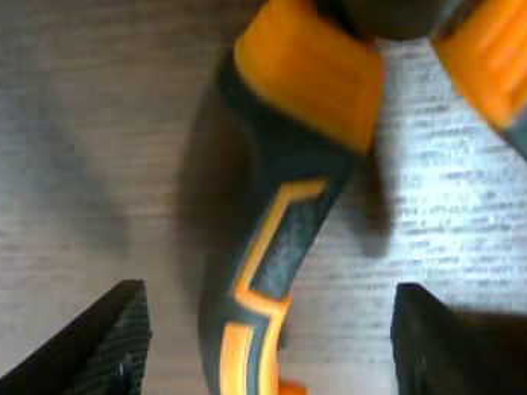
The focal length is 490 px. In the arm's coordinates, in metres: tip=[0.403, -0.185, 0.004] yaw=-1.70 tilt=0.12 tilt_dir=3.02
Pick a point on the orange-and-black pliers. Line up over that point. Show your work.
Orange-and-black pliers: at (523, 43)
Spot straight below the gripper: (263, 305)
Error right in the picture ≈ 0.030 m
Error up in the picture ≈ 0.057 m
Picture right, in the arm's axes = (cos(yaw), sin(yaw)) = (cos(-1.70), sin(-1.70)) = (-0.129, -0.992)
Picture up, in the arm's axes = (-sin(yaw), cos(yaw)) = (0.992, -0.129)
Move = error right × picture right + error up × picture up = 0.030 × (-0.129, -0.992) + 0.057 × (0.992, -0.129) = (0.053, -0.037) m
Goal = tip + move = (0.403, -0.185) + (0.053, -0.037) = (0.456, -0.222) m
Distance to move = √(0.053² + (-0.037)²) = 0.065 m
Already lined up (within 0.02 m)? 0.065 ≥ 0.02, so no
